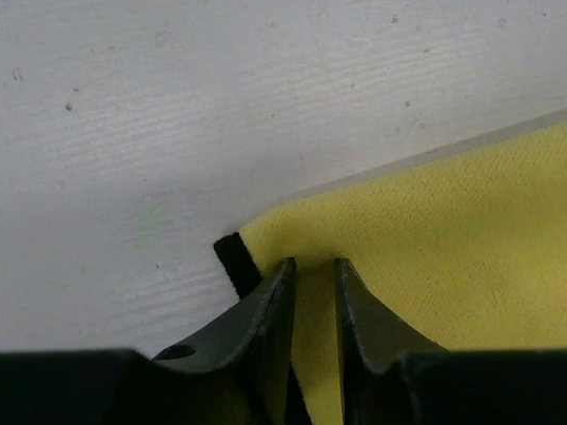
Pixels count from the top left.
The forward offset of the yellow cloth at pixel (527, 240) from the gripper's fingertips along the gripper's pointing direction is 1.1 centimetres.
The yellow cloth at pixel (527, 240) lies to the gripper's right.
